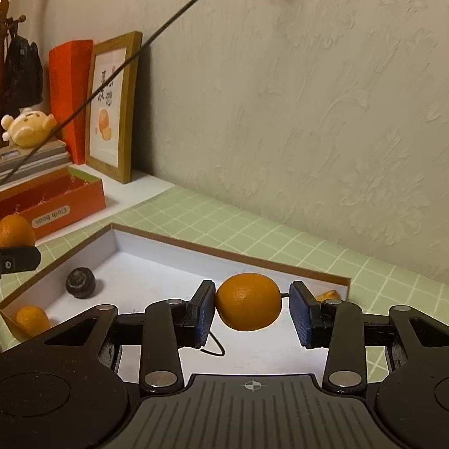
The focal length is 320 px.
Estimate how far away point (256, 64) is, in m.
0.472
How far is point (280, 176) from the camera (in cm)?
52.1
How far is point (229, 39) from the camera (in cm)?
48.4
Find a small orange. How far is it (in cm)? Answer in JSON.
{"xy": [31, 320], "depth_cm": 25.4}
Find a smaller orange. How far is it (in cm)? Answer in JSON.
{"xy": [249, 301], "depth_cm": 13.2}
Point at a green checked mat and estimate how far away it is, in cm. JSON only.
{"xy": [392, 275], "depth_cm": 38.9}
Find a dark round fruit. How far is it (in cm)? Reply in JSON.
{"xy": [81, 282], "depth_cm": 33.2}
